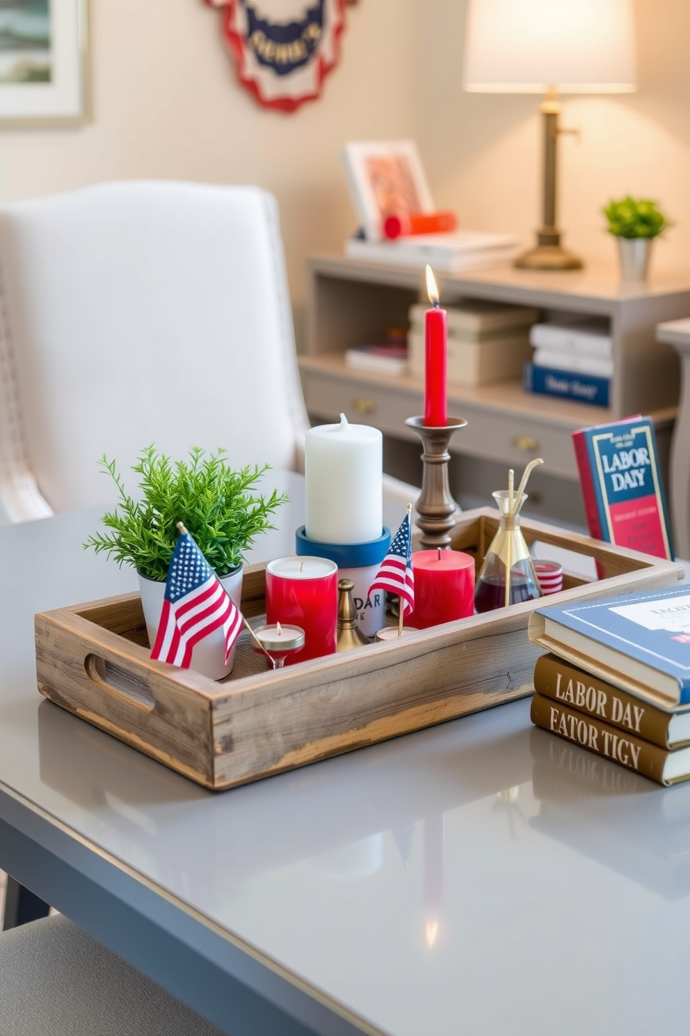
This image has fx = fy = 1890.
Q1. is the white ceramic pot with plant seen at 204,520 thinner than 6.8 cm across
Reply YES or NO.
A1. NO

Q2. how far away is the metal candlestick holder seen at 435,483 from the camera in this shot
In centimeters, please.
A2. 182.8 cm

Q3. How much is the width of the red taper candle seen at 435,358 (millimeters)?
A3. 20 mm

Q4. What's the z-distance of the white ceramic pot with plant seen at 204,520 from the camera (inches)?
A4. 66.4 in

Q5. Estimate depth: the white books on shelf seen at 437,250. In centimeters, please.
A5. 386.8 cm

